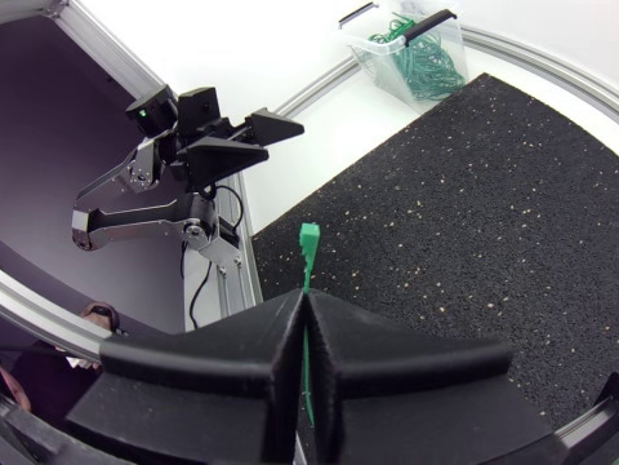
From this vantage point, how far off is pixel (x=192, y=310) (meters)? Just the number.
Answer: 0.597
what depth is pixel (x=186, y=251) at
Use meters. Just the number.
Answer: 0.743
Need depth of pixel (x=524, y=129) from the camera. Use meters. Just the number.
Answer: 0.347
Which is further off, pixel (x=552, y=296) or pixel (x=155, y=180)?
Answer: pixel (x=155, y=180)
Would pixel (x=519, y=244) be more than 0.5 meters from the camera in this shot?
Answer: no
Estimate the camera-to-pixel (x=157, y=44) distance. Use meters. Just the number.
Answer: 0.568
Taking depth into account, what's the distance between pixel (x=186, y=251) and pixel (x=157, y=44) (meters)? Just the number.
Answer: 0.563
